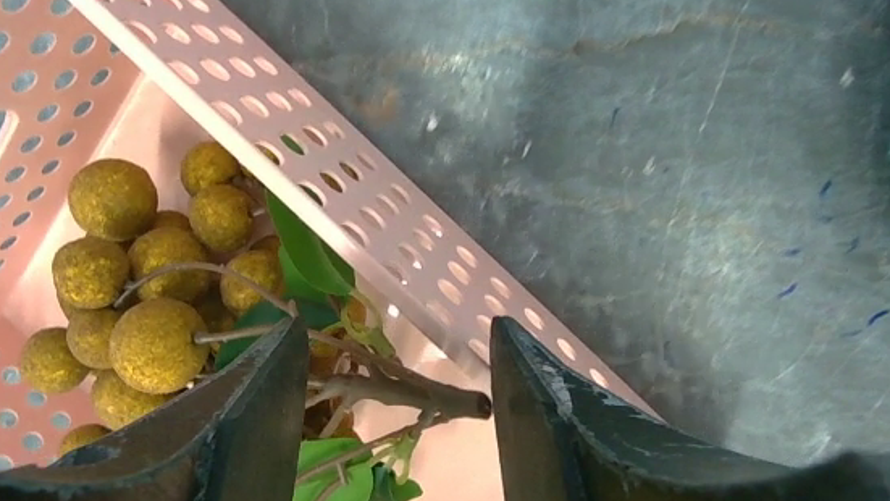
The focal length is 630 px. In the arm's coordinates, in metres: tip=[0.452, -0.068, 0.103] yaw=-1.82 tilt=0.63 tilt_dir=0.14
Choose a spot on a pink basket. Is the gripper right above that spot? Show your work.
Pink basket: pixel (102, 60)
Spot straight below the gripper: (433, 274)
Offset right in the image ≈ -0.122 m
Offset up in the image ≈ 0.061 m
Image right, in the arm's axes = (cos(yaw), sin(yaw)) = (cos(-1.82), sin(-1.82)) = (-0.247, -0.969)
Image up, in the arm's axes = (-sin(yaw), cos(yaw)) = (0.969, -0.247)
Move = offset right × image right + offset up × image up = -0.122 × (-0.247, -0.969) + 0.061 × (0.969, -0.247) = (0.089, 0.103) m
Target = tip + move = (0.452, -0.068) + (0.089, 0.103) = (0.541, 0.035) m
Length of the move = √(0.089² + 0.103²) = 0.136 m
Lined up (within 0.02 m)? 0.136 ≥ 0.02, so no
